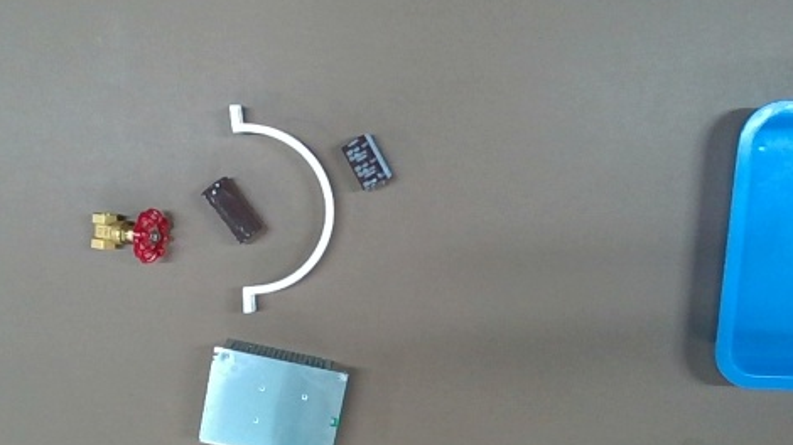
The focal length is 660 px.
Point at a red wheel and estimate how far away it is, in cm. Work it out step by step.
Position in the image: (151, 228)
Edges: (151, 209), (151, 262)
Span in the image = 262 - 209 = 53 px
Physical span ≈ 4.9 cm
Depth = focal length × physical span / span in the image = 660 × 4.9 / 53 = 61.0 cm
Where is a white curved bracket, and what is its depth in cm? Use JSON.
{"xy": [240, 127], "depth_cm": 60.7}
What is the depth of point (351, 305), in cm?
64.8
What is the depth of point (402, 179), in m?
0.628
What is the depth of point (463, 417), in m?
0.656
